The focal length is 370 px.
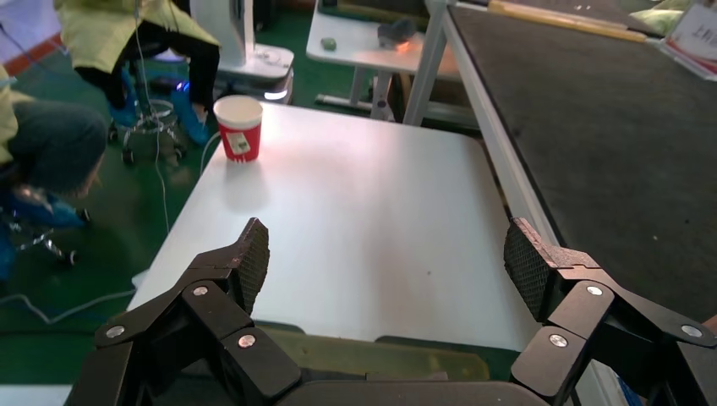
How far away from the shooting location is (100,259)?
4.897 feet

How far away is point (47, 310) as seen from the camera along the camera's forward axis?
51.84 inches

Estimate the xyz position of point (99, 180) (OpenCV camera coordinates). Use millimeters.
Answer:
(-1289, -130, 1801)

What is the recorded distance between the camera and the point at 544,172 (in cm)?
42.9

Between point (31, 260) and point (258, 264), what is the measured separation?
1.840m

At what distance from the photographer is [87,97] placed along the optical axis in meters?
2.328

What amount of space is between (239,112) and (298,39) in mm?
2923

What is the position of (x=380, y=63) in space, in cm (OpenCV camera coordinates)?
(7.0, -50.3, 129.2)

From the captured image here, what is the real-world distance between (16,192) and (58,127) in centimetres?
33.8

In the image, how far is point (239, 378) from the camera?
0.247 feet

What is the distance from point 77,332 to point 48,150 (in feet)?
2.071

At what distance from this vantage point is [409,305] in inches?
21.14

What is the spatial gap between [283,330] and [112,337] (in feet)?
1.209

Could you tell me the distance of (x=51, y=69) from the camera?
2.519 meters

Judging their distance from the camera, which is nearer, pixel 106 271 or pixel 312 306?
pixel 312 306

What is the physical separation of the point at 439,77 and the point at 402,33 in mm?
378

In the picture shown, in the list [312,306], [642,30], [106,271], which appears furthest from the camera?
[106,271]

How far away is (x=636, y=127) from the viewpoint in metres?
0.555

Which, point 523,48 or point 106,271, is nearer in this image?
point 523,48

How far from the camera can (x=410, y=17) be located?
5.057ft

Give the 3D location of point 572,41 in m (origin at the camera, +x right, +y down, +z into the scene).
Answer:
(0.498, -0.390, 0.859)

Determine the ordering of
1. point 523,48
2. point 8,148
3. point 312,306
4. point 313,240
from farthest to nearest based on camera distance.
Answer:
point 8,148 > point 523,48 > point 313,240 > point 312,306
